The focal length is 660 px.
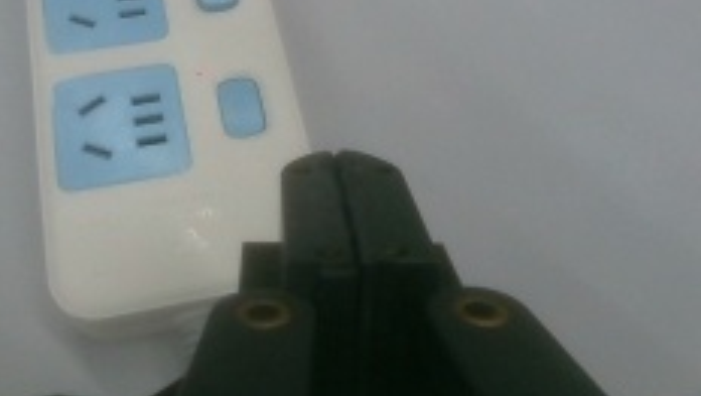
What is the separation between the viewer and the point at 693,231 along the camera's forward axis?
22.0 centimetres

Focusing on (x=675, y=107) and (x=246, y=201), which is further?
(x=675, y=107)

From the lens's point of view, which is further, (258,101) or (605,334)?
(605,334)

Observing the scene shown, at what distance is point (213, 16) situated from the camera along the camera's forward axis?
0.186m

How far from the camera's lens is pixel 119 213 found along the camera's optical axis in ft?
0.522

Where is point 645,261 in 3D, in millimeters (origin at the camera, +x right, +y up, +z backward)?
(89, -19, -213)

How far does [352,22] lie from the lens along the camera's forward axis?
0.751 feet

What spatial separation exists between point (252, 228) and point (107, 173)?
0.040 meters

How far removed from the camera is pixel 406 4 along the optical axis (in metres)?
0.236

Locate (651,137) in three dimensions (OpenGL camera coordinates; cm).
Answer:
(10.0, 2.1, -23.1)

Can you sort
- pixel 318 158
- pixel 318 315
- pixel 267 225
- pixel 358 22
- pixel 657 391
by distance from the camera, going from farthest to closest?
pixel 358 22 > pixel 657 391 > pixel 267 225 > pixel 318 158 > pixel 318 315

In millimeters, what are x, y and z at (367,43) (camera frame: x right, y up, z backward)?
(5, 53, -227)

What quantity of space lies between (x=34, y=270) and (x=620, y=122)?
19.3 cm

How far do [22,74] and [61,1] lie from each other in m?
0.035

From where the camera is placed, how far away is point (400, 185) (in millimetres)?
108

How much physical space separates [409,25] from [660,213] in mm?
102

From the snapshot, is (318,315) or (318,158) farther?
(318,158)

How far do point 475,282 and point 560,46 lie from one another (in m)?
0.095

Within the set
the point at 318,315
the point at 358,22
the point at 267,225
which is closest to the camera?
the point at 318,315

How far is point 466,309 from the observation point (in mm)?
77

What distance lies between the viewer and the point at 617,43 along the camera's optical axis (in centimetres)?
24.4

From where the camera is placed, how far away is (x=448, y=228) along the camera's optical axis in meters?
0.206

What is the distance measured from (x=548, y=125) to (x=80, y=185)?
15.0cm
